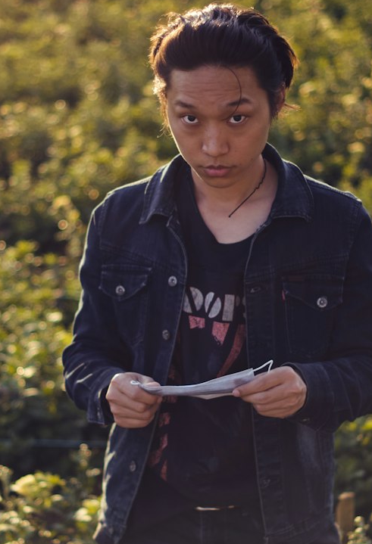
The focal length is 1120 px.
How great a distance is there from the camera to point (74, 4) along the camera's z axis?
10.8 metres

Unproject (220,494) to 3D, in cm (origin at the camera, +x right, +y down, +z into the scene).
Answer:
(6, 40, 200)

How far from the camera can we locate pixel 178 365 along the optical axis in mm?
2058

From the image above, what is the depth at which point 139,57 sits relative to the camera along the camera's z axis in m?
8.70

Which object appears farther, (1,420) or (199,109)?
(1,420)

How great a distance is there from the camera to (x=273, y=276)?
1979mm

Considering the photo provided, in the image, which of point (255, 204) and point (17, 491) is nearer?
point (255, 204)

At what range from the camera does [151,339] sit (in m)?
2.06

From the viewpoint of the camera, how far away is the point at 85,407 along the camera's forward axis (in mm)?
2012

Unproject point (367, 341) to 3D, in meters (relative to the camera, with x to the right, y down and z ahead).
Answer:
(0.33, 0.13, 2.00)

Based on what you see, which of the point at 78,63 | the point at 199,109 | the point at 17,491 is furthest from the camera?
the point at 78,63

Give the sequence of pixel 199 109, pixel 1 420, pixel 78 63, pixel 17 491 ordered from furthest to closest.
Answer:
1. pixel 78 63
2. pixel 1 420
3. pixel 17 491
4. pixel 199 109

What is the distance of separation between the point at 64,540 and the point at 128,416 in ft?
5.48

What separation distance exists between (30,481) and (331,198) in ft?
5.75

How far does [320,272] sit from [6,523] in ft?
5.50

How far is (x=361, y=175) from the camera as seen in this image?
6.29 meters

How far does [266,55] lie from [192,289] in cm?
44

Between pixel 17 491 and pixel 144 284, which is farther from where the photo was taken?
pixel 17 491

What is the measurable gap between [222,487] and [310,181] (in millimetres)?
583

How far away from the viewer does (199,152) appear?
1918mm

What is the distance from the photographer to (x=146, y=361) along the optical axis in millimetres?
2068

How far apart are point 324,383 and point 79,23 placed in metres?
8.13

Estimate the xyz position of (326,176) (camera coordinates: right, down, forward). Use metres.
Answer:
(0.81, -0.55, 6.43)
